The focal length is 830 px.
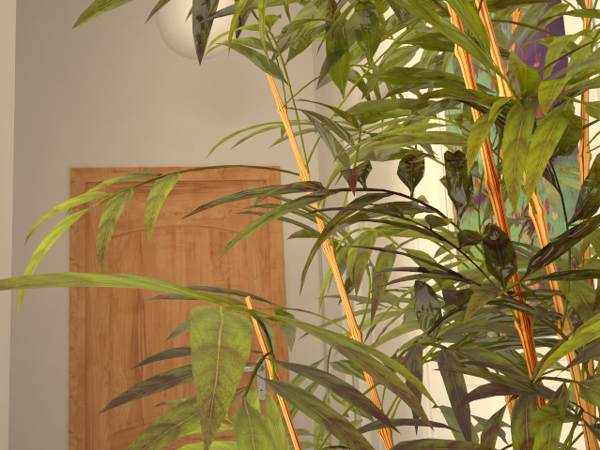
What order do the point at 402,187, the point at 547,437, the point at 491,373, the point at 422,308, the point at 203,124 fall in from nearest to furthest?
1. the point at 547,437
2. the point at 491,373
3. the point at 422,308
4. the point at 402,187
5. the point at 203,124

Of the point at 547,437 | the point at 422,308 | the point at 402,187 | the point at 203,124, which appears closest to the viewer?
the point at 547,437

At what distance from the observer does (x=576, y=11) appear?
22.6 inches

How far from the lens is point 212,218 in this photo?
3.85 metres

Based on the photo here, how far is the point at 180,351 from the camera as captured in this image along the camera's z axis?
0.50m

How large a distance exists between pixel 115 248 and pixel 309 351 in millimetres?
975

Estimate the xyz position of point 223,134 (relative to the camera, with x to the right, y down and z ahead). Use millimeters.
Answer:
(-352, -423, 3911)

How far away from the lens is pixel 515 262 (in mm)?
532

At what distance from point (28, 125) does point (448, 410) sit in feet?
11.2

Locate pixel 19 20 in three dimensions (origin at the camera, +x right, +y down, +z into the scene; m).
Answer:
(-1.27, -0.93, 3.88)

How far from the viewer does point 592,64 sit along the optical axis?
2.09 ft

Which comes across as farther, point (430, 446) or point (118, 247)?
point (118, 247)

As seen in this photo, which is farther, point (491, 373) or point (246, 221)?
point (246, 221)

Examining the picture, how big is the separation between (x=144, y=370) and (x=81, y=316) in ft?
1.17

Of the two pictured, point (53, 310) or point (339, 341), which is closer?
point (339, 341)

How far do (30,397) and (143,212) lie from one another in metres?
0.91

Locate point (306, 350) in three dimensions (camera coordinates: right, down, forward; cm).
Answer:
(3, 57, 378)

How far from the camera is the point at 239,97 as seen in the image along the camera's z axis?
395 centimetres

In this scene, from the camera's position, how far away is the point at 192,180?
384 cm

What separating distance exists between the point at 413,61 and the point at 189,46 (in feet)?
2.71

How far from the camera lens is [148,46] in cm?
394

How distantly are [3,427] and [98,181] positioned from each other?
1966mm

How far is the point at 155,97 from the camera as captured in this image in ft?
12.8
